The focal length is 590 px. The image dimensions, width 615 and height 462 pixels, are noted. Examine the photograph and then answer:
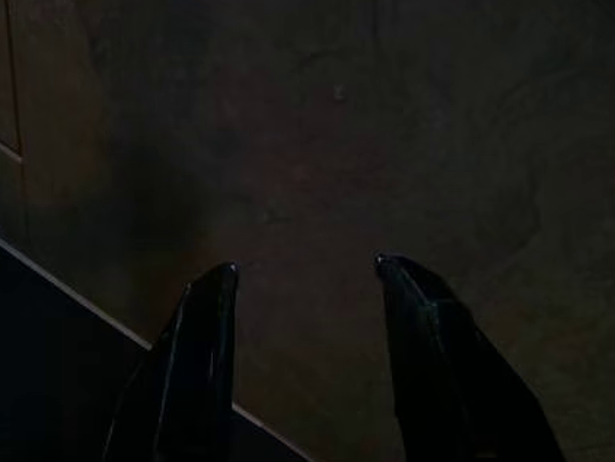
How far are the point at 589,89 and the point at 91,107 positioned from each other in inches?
9.56

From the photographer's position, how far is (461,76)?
221 millimetres

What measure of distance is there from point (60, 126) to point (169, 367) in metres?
0.30

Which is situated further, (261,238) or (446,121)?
(261,238)

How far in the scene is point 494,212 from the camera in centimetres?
25.0

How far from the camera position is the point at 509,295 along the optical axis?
0.27 meters

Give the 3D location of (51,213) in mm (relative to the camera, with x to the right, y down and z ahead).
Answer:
(-182, -12, 409)

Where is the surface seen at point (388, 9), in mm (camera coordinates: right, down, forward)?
(30, -82, 217)

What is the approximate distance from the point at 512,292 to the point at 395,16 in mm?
131

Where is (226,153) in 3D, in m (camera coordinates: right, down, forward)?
(-0.041, -0.039, 0.293)

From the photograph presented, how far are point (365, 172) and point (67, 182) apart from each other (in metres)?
0.21

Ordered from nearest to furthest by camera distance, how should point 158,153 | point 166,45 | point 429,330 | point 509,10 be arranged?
point 429,330 < point 509,10 < point 166,45 < point 158,153

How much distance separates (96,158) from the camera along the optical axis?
339 mm

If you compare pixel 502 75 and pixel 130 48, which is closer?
pixel 502 75

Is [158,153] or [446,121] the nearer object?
[446,121]

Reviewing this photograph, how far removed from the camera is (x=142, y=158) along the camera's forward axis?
321mm

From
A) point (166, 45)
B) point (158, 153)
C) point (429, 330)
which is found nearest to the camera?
point (429, 330)

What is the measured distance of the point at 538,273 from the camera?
260 mm

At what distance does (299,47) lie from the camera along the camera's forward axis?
0.793ft

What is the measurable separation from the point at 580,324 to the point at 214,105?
191 mm

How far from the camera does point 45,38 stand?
0.986 feet

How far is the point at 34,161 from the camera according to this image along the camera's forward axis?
373 mm

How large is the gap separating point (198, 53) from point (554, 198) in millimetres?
163
